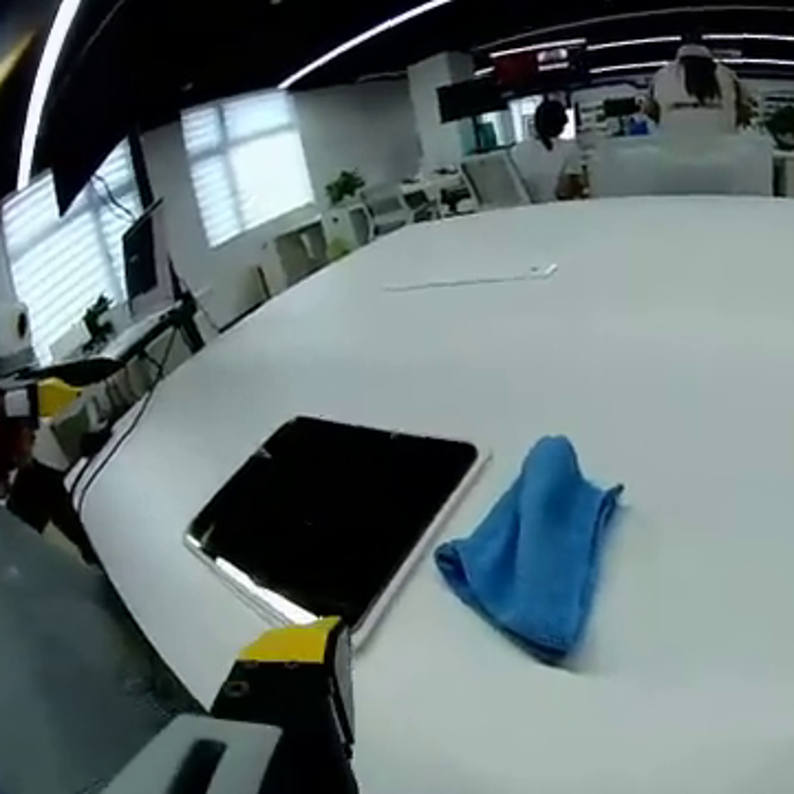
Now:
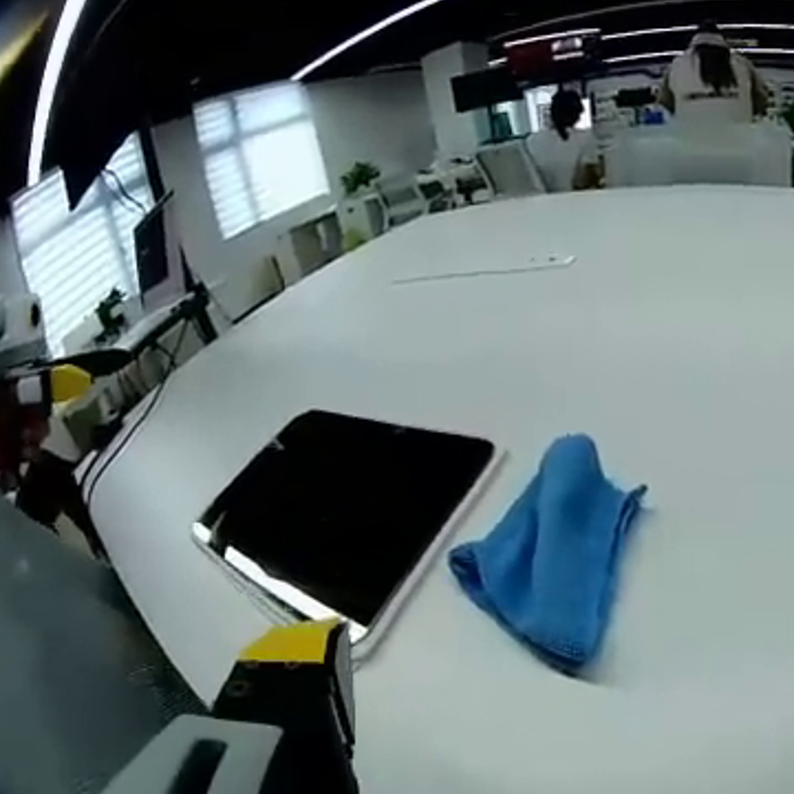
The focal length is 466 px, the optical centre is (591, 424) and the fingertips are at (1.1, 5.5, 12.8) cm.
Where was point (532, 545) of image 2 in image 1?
[515, 542]
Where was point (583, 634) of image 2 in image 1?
[564, 623]
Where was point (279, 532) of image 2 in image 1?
[264, 537]
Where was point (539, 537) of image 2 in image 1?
[521, 534]
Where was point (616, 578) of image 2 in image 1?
[597, 570]
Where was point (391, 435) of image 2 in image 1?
[384, 441]
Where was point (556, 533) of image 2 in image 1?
[538, 530]
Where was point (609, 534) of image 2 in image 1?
[589, 529]
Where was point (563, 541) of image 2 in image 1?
[545, 537]
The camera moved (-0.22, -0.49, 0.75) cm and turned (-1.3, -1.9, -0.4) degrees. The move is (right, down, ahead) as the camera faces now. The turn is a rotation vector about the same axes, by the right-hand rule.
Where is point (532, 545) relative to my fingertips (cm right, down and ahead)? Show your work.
Same point in image 1: (515, 542)
Lens distortion: small
Without the rotation = (515, 542) rotated by (1.3, 1.9, 0.4) degrees = (530, 530)
Disparity in y = 530 - 545 = -15 px
Pixels from centre = 530 - 424 = 106 px
Depth = (focal length * move down - pixels from centre * move ahead) / disparity = (466 * (-0.49) - 106 * 0.75) / (-15) = (-228.34 - 79.5) / (-15) = -307.84 / (-15) = 20.5 cm
Right of the camera ~ -2.7 cm
Down from the camera ~ 5.5 cm
Offset = (right, down, depth) - fingertips = (-2.7, 5.5, 20.5) - (1.1, 5.5, 12.8) = (-3.8, 0.0, 7.7) cm
Would the fingertips close on that exact spot? no
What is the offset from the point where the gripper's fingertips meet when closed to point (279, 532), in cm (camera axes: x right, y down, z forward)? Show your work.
Same point in image 1: (264, 537)
Lens distortion: too large to triangulate
Depth by eye ~ 24.2 cm
Right of the camera ~ -19.9 cm
Down from the camera ~ 6.9 cm
Offset = (right, down, depth) - fingertips = (-19.9, 6.9, 24.2) - (1.1, 5.5, 12.8) = (-21.0, 1.4, 11.4) cm
Would the fingertips close on that exact spot? no
